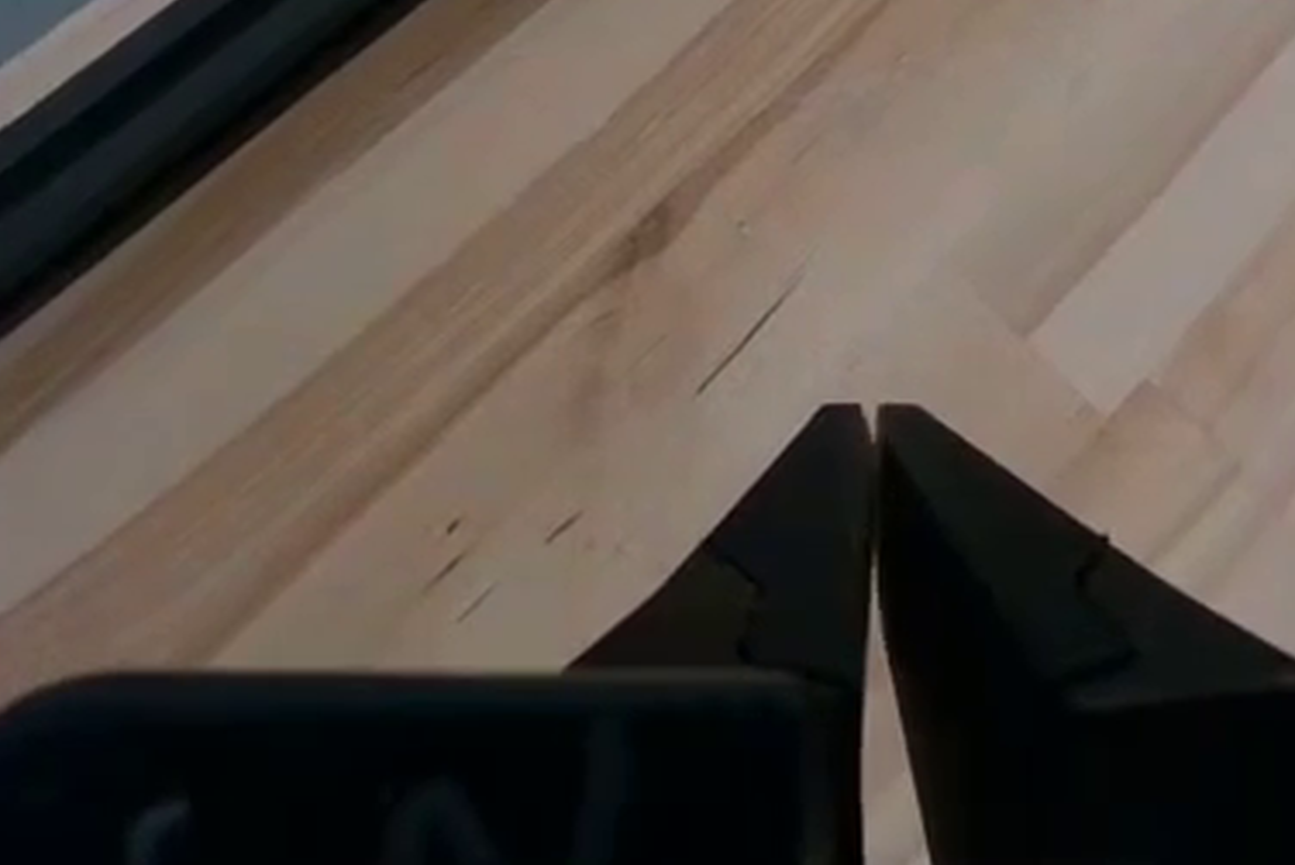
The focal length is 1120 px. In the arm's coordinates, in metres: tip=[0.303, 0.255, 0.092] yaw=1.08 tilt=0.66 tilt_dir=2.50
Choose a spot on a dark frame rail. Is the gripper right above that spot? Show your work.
Dark frame rail: at (194, 94)
Where the gripper would land: (780, 544)
Error right in the image ≈ -0.107 m
Error up in the image ≈ 0.075 m
Image right, in the arm's axes = (cos(yaw), sin(yaw)) = (cos(1.08), sin(1.08)) = (0.471, 0.882)
Image up, in the arm's axes = (-sin(yaw), cos(yaw)) = (-0.882, 0.471)
Move = error right * image right + error up * image up = -0.107 * (0.471, 0.882) + 0.075 * (-0.882, 0.471) = (-0.117, -0.059) m
New position = tip + move = (0.303, 0.255) + (-0.117, -0.059) = (0.186, 0.196) m
Length of the move = sqrt((-0.117)^2 + (-0.059)^2) = 0.131 m
Lined up (within 0.02 m)? 0.131 >= 0.02, so no
